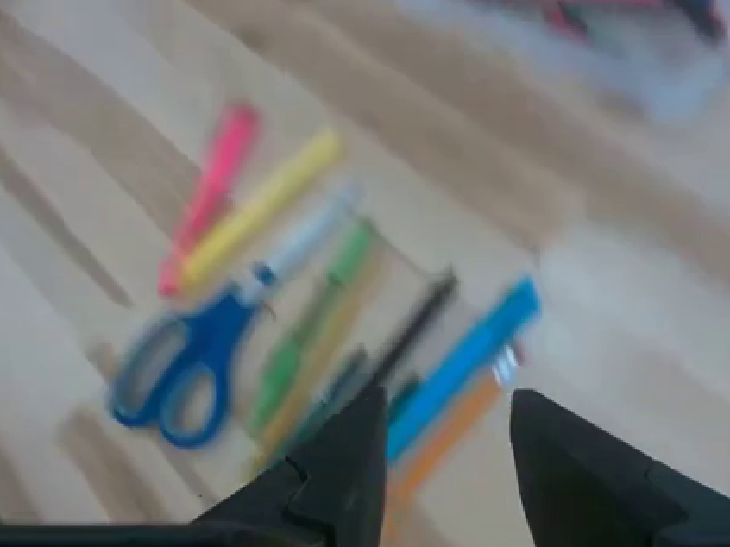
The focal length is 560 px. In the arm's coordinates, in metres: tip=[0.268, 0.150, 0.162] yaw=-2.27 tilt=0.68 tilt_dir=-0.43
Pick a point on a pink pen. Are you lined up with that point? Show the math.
Pink pen: at (240, 119)
Going straight down, the gripper lands at: (492, 455)
Offset right in the image ≈ -0.158 m
Offset up in the image ≈ 0.220 m
Image right, in the arm's axes = (cos(yaw), sin(yaw)) = (cos(-2.27), sin(-2.27)) = (-0.644, -0.765)
Image up, in the arm's axes = (-sin(yaw), cos(yaw)) = (0.765, -0.644)
Move = offset right × image right + offset up × image up = -0.158 × (-0.644, -0.765) + 0.220 × (0.765, -0.644) = (0.270, -0.021) m
New position = tip + move = (0.268, 0.150) + (0.270, -0.021) = (0.538, 0.129) m
Distance to move = √(0.270² + (-0.021)²) = 0.271 m
Lined up (within 0.02 m)? 0.271 ≥ 0.02, so no
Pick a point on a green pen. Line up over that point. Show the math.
Green pen: at (285, 359)
Going straight down, the gripper lands at: (492, 455)
Offset right in the image ≈ -0.112 m
Offset up in the image ≈ 0.052 m
Image right, in the arm's axes = (cos(yaw), sin(yaw)) = (cos(-2.27), sin(-2.27)) = (-0.644, -0.765)
Image up, in the arm's axes = (-sin(yaw), cos(yaw)) = (0.765, -0.644)
Move = offset right × image right + offset up × image up = -0.112 × (-0.644, -0.765) + 0.052 × (0.765, -0.644) = (0.112, 0.052) m
New position = tip + move = (0.268, 0.150) + (0.112, 0.052) = (0.380, 0.202) m
Distance to move = √(0.112² + 0.052²) = 0.123 m
Already lined up (within 0.02 m)? 0.123 ≥ 0.02, so no
